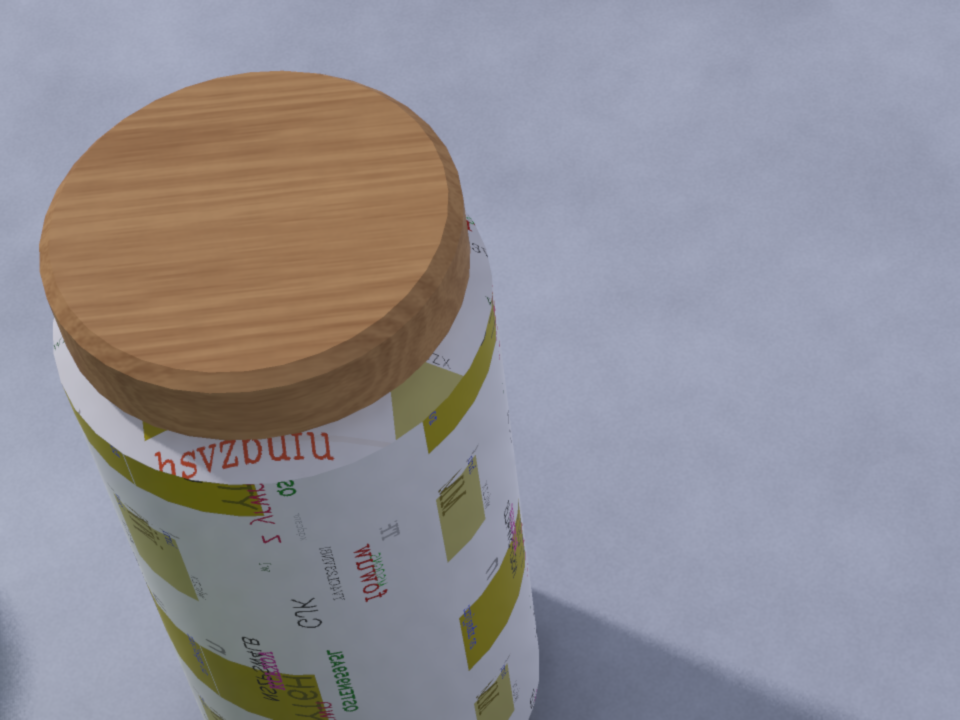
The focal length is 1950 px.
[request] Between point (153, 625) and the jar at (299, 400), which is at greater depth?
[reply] point (153, 625)
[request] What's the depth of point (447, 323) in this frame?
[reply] 27.8cm
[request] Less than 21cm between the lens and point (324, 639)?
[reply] no
